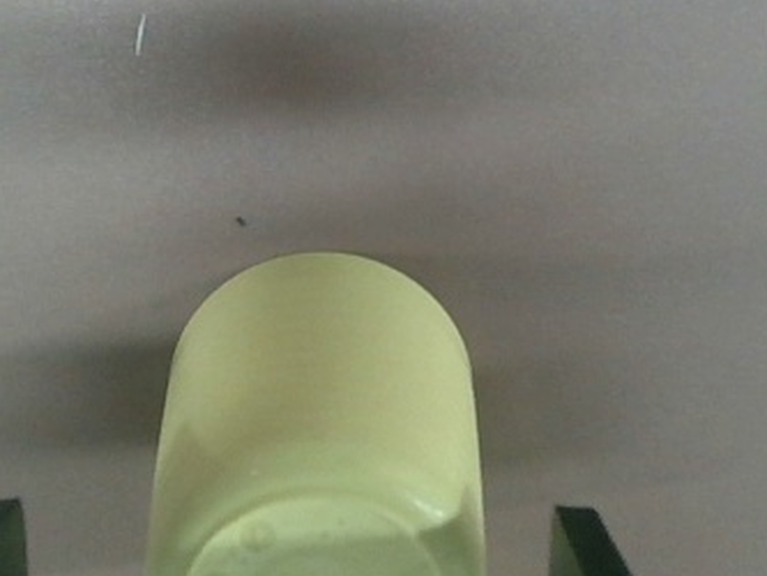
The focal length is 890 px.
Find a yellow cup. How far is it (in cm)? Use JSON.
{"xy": [316, 503], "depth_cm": 13.6}
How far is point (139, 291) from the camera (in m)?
0.217
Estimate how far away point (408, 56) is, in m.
0.207
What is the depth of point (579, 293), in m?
0.220
